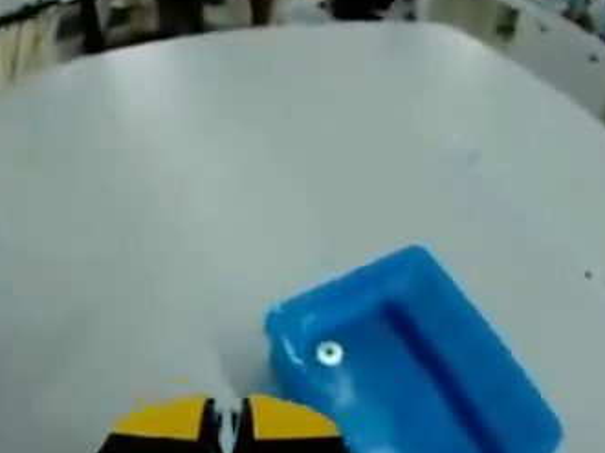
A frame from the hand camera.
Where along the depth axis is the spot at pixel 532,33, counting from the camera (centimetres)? The spot at pixel 532,33 sits about 196.1 cm away.
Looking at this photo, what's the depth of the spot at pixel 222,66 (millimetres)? About 548 mm from the camera.
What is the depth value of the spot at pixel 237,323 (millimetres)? It's roughly 262 mm from the lens.
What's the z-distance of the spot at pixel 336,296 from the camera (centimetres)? About 23.5 cm.
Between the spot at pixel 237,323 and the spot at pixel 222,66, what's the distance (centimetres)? roughly 42.9 cm
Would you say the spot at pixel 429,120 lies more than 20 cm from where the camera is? Yes.
